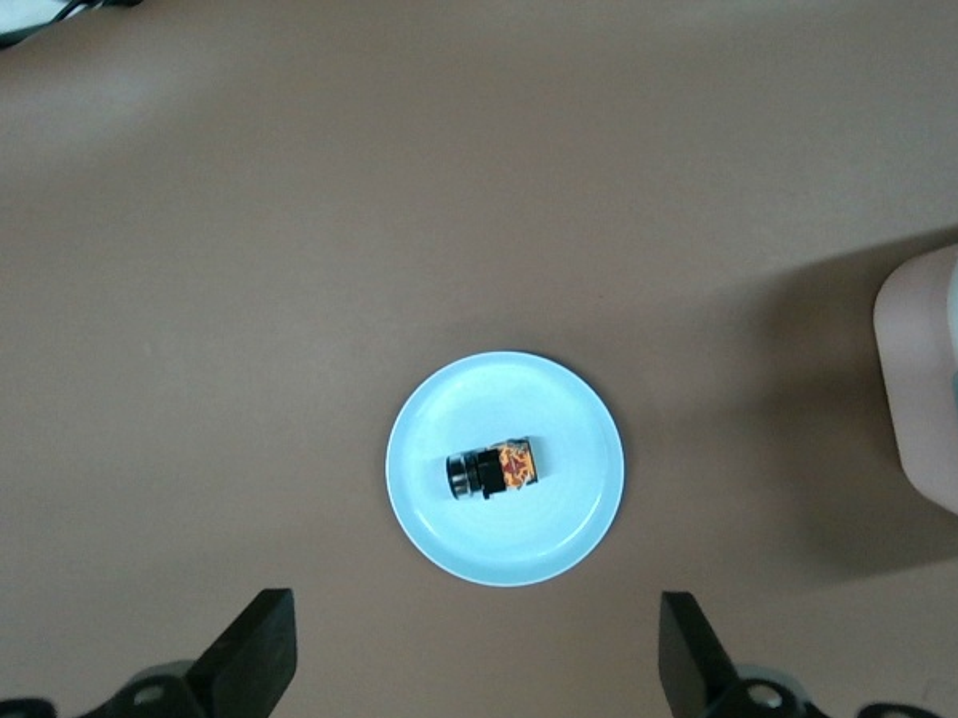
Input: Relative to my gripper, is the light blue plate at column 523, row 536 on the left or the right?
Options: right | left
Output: right
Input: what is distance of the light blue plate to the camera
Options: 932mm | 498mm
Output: 498mm
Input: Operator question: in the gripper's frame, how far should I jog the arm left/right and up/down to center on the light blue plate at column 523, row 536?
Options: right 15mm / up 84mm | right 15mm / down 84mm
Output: right 15mm / down 84mm
